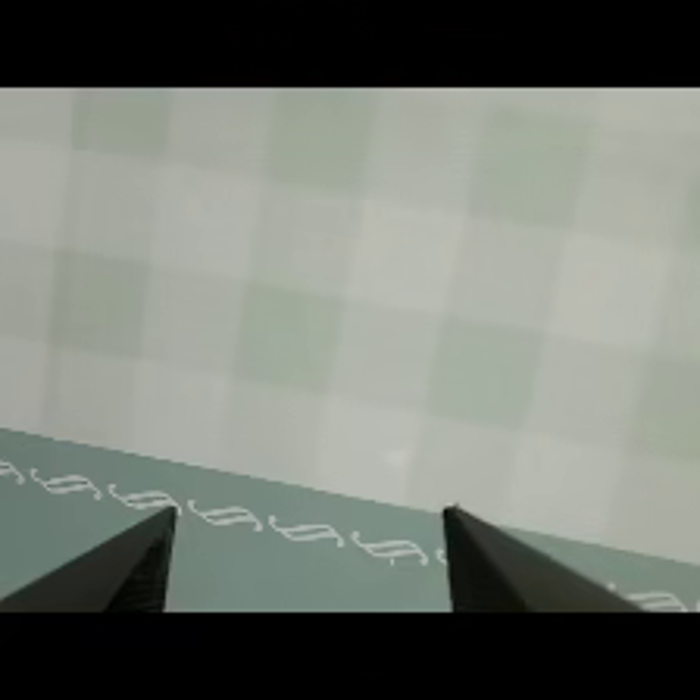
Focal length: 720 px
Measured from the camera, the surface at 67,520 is 32 centimetres away.
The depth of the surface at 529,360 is 29 centimetres.
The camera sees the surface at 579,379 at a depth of 29 centimetres.
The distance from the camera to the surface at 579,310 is 29 centimetres.
